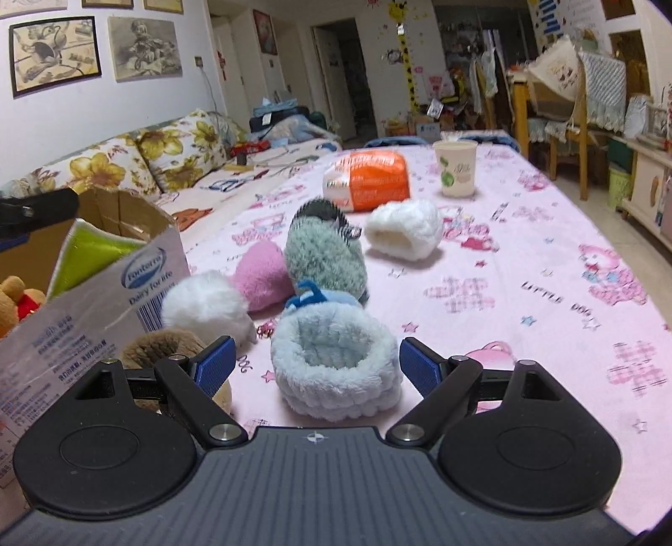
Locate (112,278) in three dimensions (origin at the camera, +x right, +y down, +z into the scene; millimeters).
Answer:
(-103, 3, 137)

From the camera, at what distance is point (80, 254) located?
0.402 ft

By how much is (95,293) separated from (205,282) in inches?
2.33

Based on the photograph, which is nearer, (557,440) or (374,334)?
(557,440)

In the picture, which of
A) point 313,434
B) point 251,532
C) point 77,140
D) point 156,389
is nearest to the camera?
point 251,532

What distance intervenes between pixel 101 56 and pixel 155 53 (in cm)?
42.3

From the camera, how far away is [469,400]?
0.076m

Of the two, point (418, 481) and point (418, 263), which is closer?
point (418, 481)

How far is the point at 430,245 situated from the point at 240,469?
183 millimetres

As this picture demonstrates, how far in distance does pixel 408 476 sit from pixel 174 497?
39 millimetres

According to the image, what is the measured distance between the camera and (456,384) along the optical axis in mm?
76

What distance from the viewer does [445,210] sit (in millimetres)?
281

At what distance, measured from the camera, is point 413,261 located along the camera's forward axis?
21.4cm

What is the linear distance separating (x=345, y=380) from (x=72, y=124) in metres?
1.476

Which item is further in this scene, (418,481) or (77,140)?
(77,140)

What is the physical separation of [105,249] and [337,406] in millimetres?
130

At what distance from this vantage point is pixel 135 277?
5.92 inches

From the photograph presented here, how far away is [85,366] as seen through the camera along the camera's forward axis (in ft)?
0.419

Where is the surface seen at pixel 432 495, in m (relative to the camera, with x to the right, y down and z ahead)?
(0.018, 0.036, 0.039)

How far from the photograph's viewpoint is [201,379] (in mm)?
92

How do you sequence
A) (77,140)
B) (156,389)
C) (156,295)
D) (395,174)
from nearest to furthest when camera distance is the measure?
1. (156,389)
2. (156,295)
3. (395,174)
4. (77,140)

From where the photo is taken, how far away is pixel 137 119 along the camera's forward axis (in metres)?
1.300

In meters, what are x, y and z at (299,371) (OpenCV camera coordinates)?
(-0.006, 0.034, 0.106)
